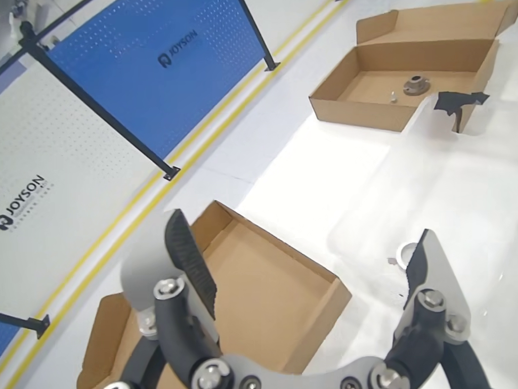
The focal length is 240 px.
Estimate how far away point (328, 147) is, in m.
0.531
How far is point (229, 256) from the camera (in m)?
0.479
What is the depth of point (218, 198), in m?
1.591
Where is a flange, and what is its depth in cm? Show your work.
Position in the image: (415, 85)
Edges: (403, 85), (430, 85)
Apparent span = 430 - 403 = 27 px
Actual span ~ 5.4 cm
Depth = focal length * actual span / apparent span = 240 * 5.4 / 27 = 48.0 cm
